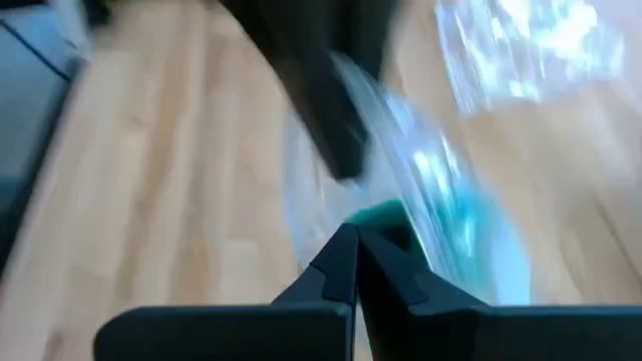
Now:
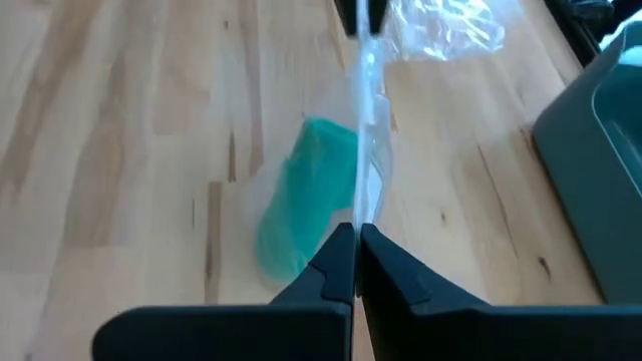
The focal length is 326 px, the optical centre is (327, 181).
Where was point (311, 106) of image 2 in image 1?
[380, 186]
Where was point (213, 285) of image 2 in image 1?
out of view
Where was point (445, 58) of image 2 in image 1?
[541, 97]
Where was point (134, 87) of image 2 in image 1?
[211, 192]
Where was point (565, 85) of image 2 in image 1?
out of view
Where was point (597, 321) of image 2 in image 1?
on the gripper
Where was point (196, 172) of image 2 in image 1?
[268, 278]
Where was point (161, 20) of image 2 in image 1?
[231, 117]
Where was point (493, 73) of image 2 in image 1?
[612, 102]
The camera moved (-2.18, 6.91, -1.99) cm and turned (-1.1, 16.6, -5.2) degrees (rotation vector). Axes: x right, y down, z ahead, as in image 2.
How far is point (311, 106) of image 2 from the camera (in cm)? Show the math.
Same point in image 1: (380, 186)
Lens distortion: small
With the camera's turn undone = (380, 186) rotated by (1.1, -16.6, 5.2) degrees = (285, 180)
Parallax in y = 180 − 106 = 74 px
Pixels from centre = 180 − 181 = -1 px
Depth = (focal length × move down − pixels from centre × move ahead) ÷ parallax = (326 × 6.91 − (-1) × (-1.99)) ÷ 74 = (2252.66 − 1.99) ÷ 74 = 2250.67 ÷ 74 = 30.4 cm
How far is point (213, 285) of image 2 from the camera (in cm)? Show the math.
Same point in image 1: out of view, so can't triangulate
Depth ≈ 21.7 cm
